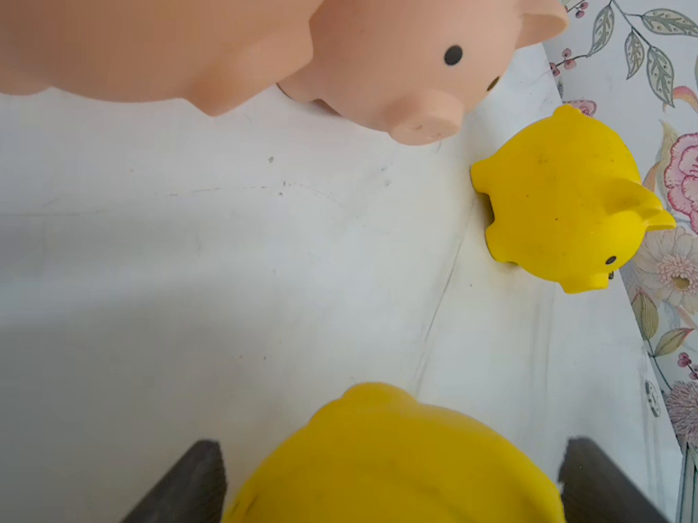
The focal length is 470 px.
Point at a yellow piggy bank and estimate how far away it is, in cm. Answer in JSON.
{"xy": [560, 181], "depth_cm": 29.7}
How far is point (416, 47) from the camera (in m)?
0.169
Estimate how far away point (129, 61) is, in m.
0.096
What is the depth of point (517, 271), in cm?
36.3
